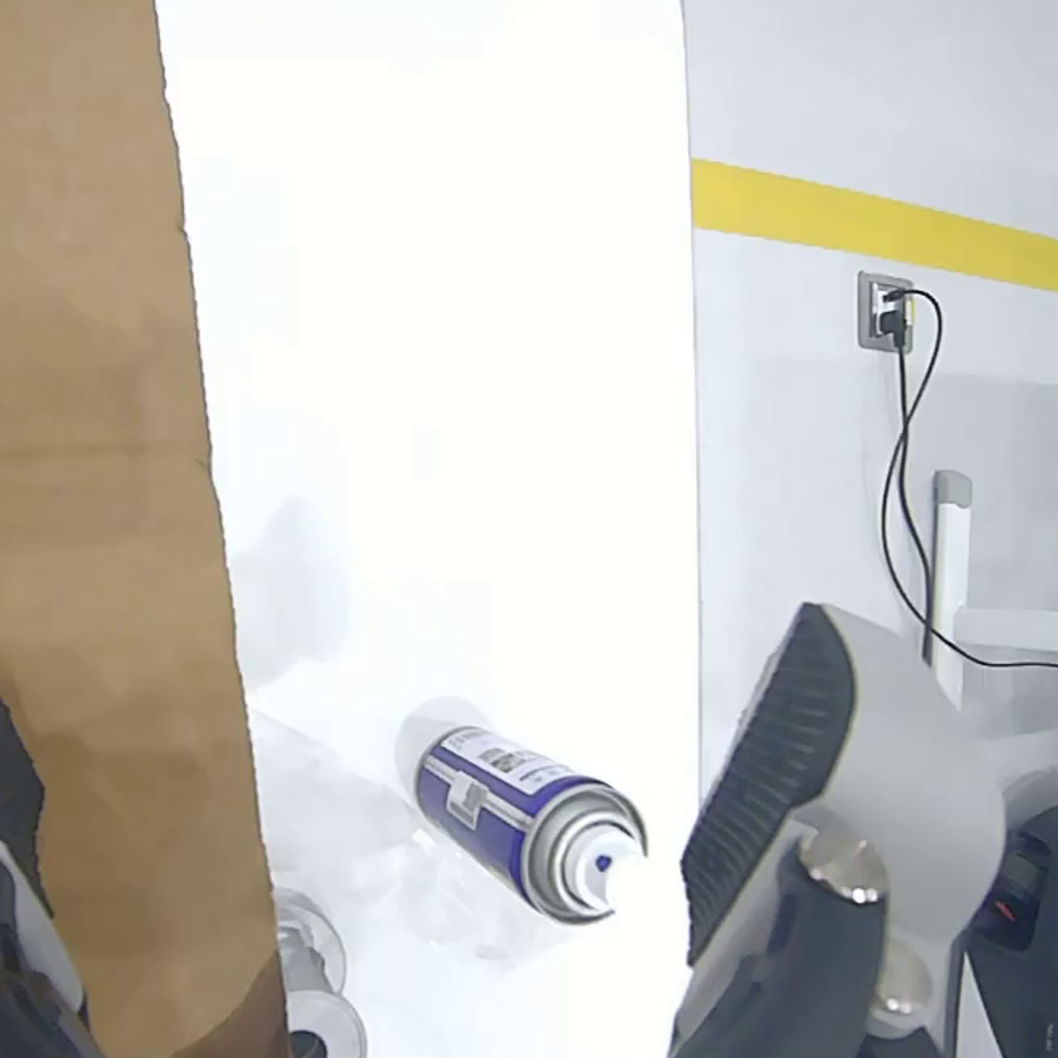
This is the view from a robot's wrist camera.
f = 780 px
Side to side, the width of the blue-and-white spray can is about 43 millimeters.
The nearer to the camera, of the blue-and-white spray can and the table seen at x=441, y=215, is the blue-and-white spray can.
